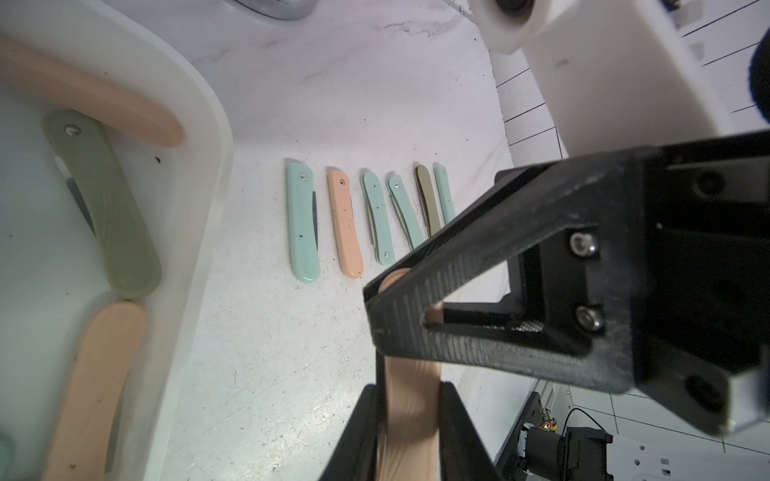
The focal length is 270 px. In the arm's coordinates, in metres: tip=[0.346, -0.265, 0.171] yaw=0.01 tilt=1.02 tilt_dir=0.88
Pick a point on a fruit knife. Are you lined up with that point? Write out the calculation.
Fruit knife: pixel (410, 419)
Where the gripper would land if lowered vertically: (398, 394)
Gap right in the picture ~ -0.005 m, after correcting for the viewing angle (in raw pixels, the point is right of the landing spot)
Gap up in the picture ~ -0.005 m
Picture right, in the arm's axes = (cos(yaw), sin(yaw)) = (cos(0.01), sin(0.01)) = (1.000, 0.010)
Picture up, in the arm's axes = (-sin(yaw), cos(yaw)) = (-0.010, 1.000)
Move = gap right * picture right + gap up * picture up = -0.005 * (1.000, 0.010) + (-0.005) * (-0.010, 1.000) = (-0.005, -0.005) m
Target = tip + move = (0.346, -0.265) + (-0.005, -0.005) = (0.341, -0.270) m
Length of the move = sqrt((-0.005)**2 + (-0.005)**2) = 0.007 m
Lined up (within 0.02 m)? 0.007 < 0.02, so yes
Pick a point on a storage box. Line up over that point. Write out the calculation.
Storage box: pixel (217, 167)
Where the gripper would land if lowered vertically: (398, 394)
Gap right in the picture ~ -0.048 m
Gap up in the picture ~ 0.096 m
Picture right, in the arm's axes = (cos(yaw), sin(yaw)) = (cos(0.01), sin(0.01)) = (1.000, 0.010)
Picture up, in the arm's axes = (-sin(yaw), cos(yaw)) = (-0.010, 1.000)
Move = gap right * picture right + gap up * picture up = -0.048 * (1.000, 0.010) + 0.096 * (-0.010, 1.000) = (-0.049, 0.096) m
Target = tip + move = (0.346, -0.265) + (-0.049, 0.096) = (0.297, -0.169) m
Length of the move = sqrt((-0.049)**2 + 0.096**2) = 0.108 m
Lined up to begin with (within 0.02 m)? 0.108 >= 0.02, so no
